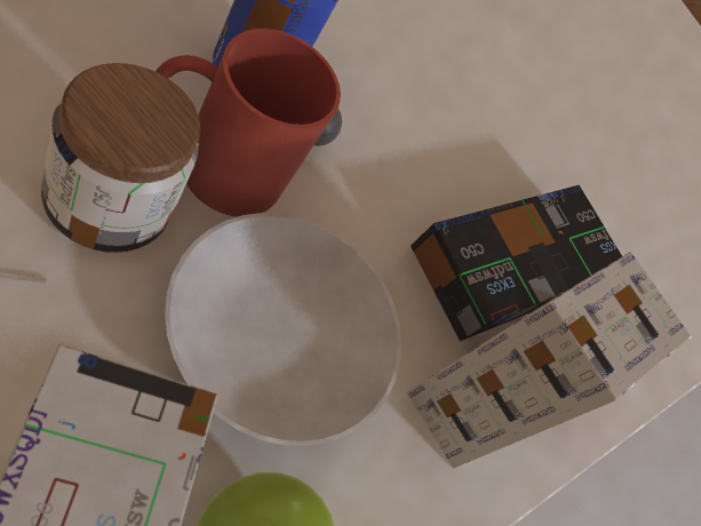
In this picture, how far from the camera is the jar at (118, 157)? Use m.
=> 0.400 m.
What is the distance between the camera and the mug at (246, 137)? Use m.
=> 0.458 m.
The box at (551, 364) is less than 0.8 m from camera, true? Reply YES or NO.
=> YES.
I need to know which of pixel (98, 162) and pixel (610, 190) is farther from the camera.
=> Pixel (610, 190).
How far is the jar at (118, 157) away from pixel (546, 350)? Use m.
=> 0.264 m.
how far between the box at (551, 364) and the mug at (246, 137)
Use m.
=> 0.233 m.
So is pixel (215, 36) further from the camera than 0.37 m, would you say? Reply YES or NO.
=> YES.
